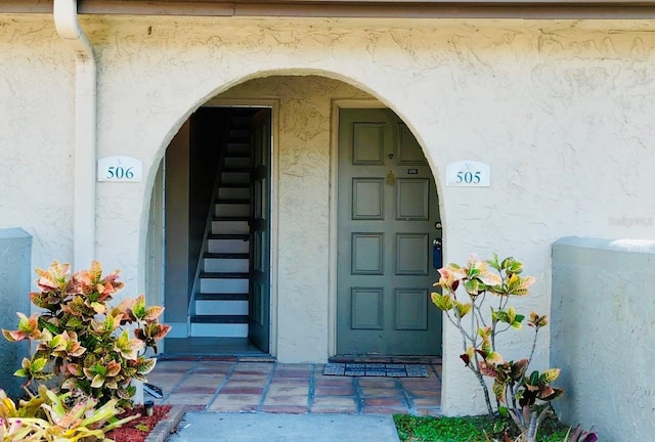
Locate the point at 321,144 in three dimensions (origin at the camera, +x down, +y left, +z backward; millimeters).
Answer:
(-737, 54, -6180)

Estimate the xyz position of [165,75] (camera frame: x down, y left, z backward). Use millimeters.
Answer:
(-1037, 1153, -4543)

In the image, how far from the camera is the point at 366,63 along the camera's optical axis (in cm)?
455

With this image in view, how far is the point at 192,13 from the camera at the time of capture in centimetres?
430

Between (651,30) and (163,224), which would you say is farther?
(163,224)

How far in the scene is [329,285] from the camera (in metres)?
6.22

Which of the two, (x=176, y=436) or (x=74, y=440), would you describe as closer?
(x=74, y=440)

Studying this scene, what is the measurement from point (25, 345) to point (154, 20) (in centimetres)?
249

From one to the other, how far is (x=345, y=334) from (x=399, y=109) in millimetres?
2668

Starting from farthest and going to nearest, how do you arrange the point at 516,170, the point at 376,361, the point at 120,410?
1. the point at 376,361
2. the point at 516,170
3. the point at 120,410

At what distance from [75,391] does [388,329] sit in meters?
3.35

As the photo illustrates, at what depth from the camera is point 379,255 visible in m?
6.43

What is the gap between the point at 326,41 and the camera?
15.0 ft

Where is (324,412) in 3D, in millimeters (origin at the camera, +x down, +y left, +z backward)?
(1409, 19, -4691)

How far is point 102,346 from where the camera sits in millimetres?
3902

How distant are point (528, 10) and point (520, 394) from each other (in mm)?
2527

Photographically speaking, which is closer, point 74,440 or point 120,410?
point 74,440

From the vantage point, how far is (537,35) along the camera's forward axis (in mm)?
4562

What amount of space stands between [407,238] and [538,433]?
2592mm

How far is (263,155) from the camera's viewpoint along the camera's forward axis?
6.52m

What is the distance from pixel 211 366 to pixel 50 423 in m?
2.51

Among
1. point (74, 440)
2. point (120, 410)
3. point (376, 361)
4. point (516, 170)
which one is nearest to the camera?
point (74, 440)

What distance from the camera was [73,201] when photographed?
456 centimetres
